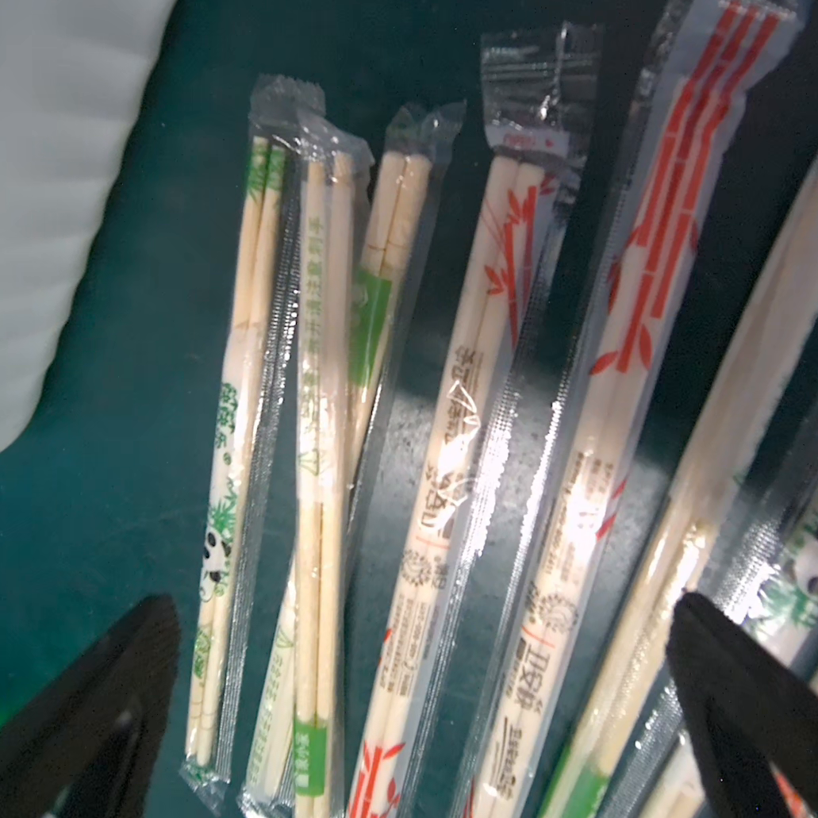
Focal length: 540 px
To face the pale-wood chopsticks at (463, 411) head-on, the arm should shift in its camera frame up.
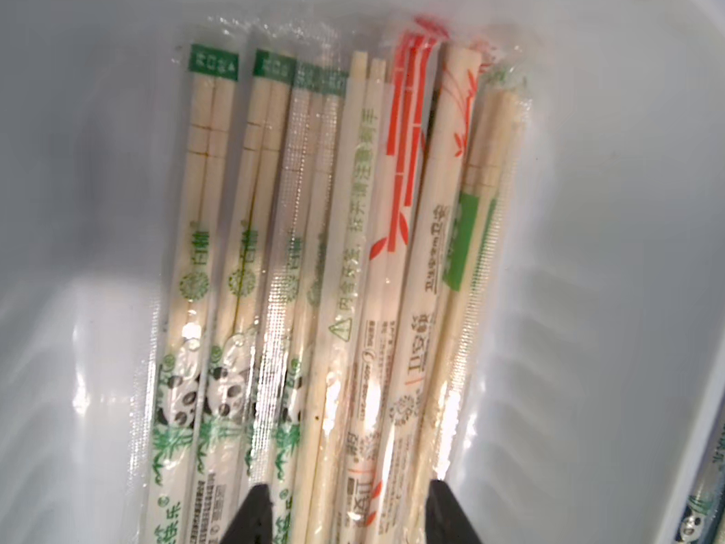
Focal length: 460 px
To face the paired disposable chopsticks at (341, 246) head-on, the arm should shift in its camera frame up.
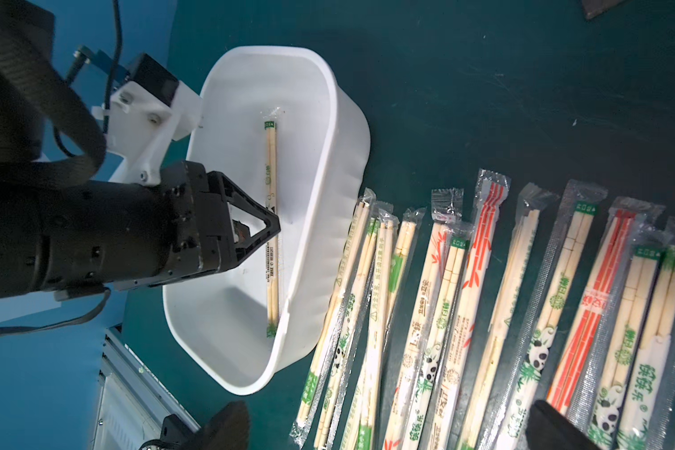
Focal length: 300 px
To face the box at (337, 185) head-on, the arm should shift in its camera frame up.
